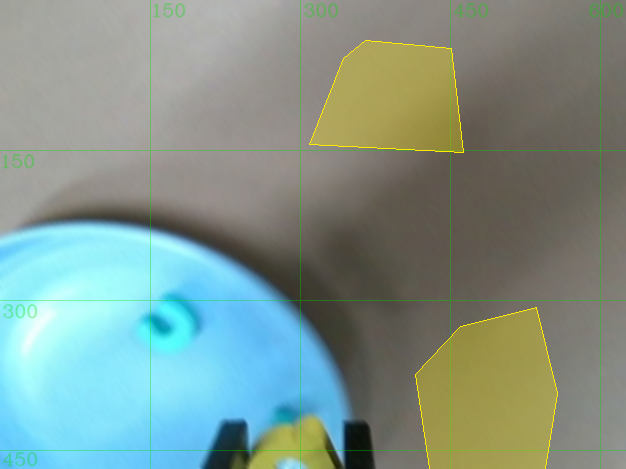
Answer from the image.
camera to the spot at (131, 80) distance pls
approximately 21.3 centimetres
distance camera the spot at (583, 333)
approximately 24.4 centimetres
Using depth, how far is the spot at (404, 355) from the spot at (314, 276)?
approximately 5.6 centimetres
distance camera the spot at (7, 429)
approximately 27.1 centimetres
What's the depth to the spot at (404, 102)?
approximately 21.1 centimetres
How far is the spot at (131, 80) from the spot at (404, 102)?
approximately 10.3 centimetres
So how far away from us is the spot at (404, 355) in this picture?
approximately 25.3 centimetres
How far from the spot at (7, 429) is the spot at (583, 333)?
approximately 27.1 centimetres
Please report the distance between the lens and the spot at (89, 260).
approximately 23.4 centimetres
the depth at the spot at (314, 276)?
approximately 24.0 centimetres
